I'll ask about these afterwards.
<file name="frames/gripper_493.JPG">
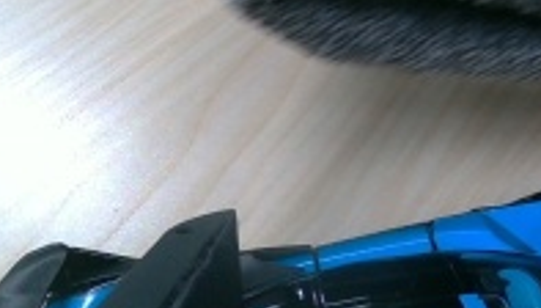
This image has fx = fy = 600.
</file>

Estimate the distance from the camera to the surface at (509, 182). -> It's roughly 158 millimeters from the lens.
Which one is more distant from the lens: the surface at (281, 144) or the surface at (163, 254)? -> The surface at (281, 144) is the more distant one.
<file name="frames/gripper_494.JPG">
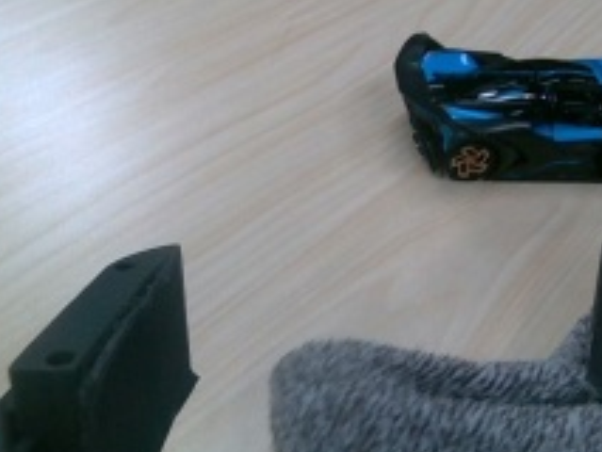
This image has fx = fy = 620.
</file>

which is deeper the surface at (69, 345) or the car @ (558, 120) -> The car @ (558, 120) is the farther one.
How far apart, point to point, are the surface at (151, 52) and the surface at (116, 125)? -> The distance is about 64 millimeters.
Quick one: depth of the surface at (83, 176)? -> Close to 265 millimeters.
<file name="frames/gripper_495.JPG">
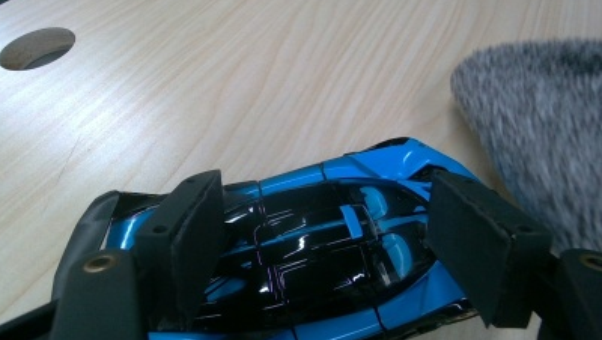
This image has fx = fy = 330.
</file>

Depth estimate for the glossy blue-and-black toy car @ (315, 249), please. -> Depth: 86 millimeters.
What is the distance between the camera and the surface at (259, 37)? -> The depth is 221 millimeters.
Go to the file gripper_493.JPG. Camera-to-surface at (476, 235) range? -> Estimated at 104 millimeters.
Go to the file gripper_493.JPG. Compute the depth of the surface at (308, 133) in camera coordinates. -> Its depth is about 185 millimeters.
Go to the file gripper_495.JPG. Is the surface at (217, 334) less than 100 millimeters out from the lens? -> Yes.
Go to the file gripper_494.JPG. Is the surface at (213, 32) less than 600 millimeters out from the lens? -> Yes.
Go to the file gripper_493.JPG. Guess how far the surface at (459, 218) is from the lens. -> Its depth is about 110 millimeters.
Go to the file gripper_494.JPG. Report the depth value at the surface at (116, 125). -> Depth: 290 millimeters.
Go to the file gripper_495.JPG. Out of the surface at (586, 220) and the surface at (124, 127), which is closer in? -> The surface at (586, 220) is closer.
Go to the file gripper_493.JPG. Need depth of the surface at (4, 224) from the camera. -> The depth is 176 millimeters.
